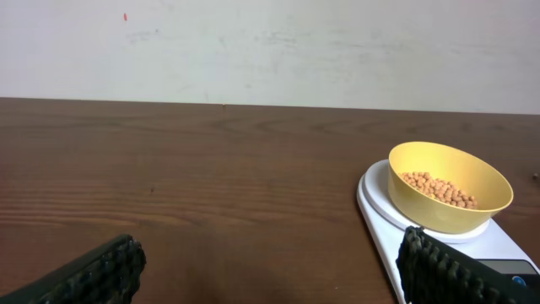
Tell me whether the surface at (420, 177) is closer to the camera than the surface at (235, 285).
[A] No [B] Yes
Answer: A
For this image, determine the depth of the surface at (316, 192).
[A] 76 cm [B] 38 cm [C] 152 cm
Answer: B
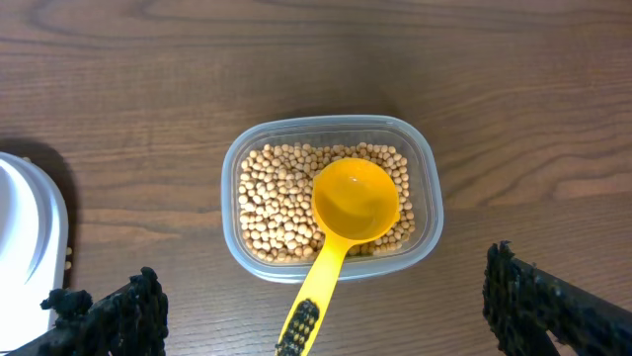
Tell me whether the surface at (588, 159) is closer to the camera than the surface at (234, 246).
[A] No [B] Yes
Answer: A
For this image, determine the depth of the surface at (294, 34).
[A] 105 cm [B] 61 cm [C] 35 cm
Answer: C
